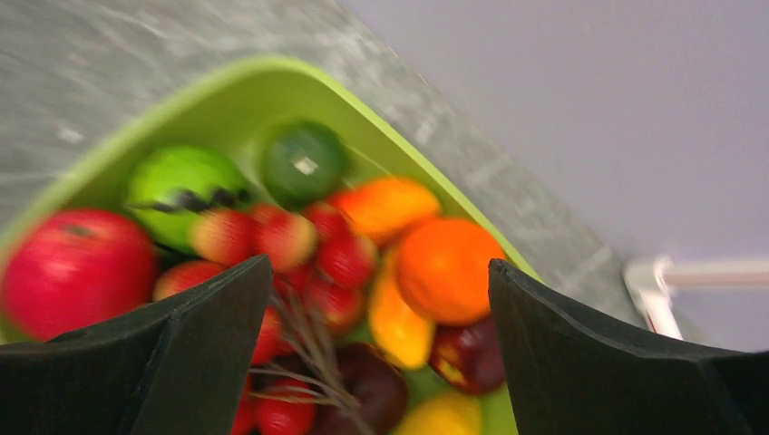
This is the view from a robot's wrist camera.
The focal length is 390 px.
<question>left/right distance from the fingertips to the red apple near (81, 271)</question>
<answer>Left: 16.5 cm.</answer>
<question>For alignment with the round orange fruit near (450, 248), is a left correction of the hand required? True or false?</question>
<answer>False.</answer>
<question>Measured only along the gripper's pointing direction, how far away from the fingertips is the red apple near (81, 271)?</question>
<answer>About 3.2 cm.</answer>
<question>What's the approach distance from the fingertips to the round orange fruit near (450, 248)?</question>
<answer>About 7.9 cm.</answer>
